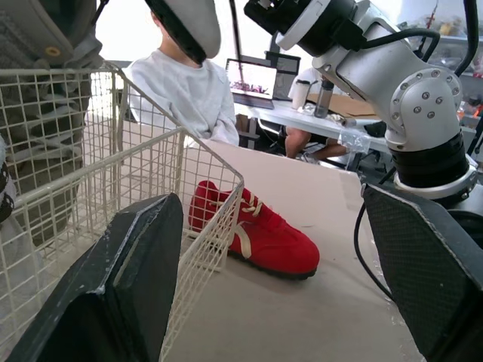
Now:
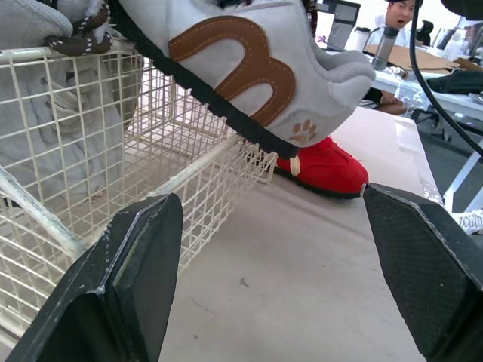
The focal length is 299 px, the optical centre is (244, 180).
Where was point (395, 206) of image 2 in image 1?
on the gripper
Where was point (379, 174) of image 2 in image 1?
[330, 241]
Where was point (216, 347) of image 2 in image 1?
out of view
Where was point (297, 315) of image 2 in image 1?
out of view
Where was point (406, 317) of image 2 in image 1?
on the gripper
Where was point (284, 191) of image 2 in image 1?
[238, 276]
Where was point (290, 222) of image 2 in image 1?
[245, 318]
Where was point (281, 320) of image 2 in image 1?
out of view
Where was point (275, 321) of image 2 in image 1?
out of view
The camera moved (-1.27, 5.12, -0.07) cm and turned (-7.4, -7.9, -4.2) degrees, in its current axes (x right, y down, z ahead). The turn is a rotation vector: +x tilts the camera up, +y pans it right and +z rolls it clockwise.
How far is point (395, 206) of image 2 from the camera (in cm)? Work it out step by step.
Same point in image 1: it moves with the camera, so can't triangulate
Depth ≈ 8.1 cm
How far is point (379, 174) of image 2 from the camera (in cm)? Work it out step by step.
Same point in image 1: (330, 241)
Lens distortion: small
Without the rotation = (330, 241) rotated by (7.4, 7.9, 4.2) degrees = (371, 211)
Parallax in y = 211 - 174 = 37 px
Pixels from centre = 211 - 180 = 31 px
Depth = (focal length × move down - pixels from centre × move ahead) / parallax = (299 × 5.12 - 31 × (-0.07)) / 37 = (1530.88 - (-2.17)) / 37 = 1533.05 / 37 = 41.4 cm
